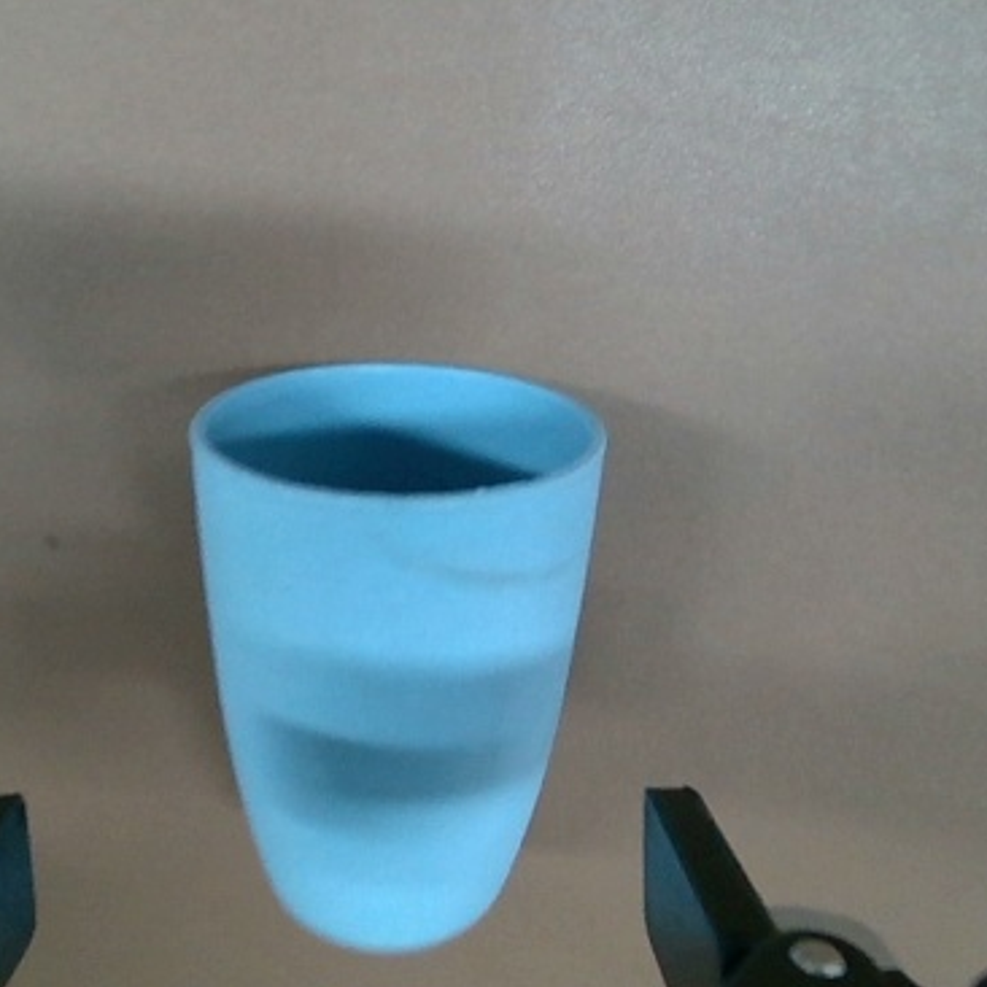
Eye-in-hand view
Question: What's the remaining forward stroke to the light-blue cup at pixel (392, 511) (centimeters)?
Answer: That'd be 1.6 centimeters.

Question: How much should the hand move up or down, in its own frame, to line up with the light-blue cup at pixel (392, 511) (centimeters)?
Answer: It's 4.5 centimeters up.

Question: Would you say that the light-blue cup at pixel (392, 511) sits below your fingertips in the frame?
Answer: No.

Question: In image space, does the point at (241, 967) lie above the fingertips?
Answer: No.

